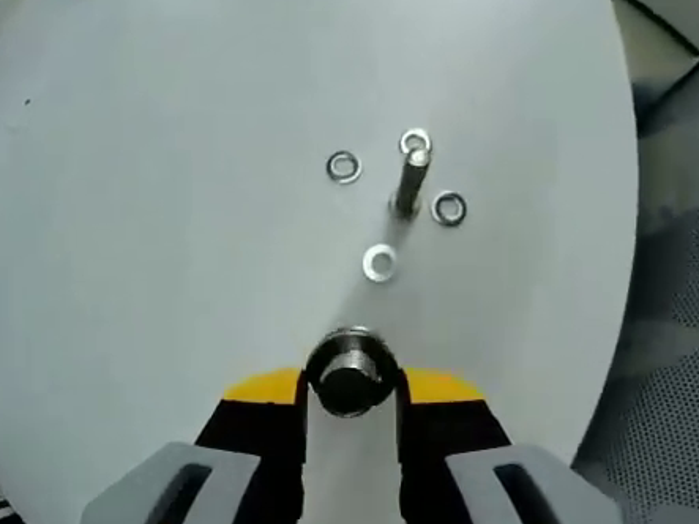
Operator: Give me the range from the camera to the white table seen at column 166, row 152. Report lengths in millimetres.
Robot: 191
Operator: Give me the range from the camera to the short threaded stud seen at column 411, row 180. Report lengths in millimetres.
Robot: 129
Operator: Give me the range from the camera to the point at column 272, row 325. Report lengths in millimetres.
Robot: 171
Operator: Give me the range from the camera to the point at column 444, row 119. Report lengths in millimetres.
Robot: 182
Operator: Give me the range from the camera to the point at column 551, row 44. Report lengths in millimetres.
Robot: 187
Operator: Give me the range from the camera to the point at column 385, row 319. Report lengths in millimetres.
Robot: 169
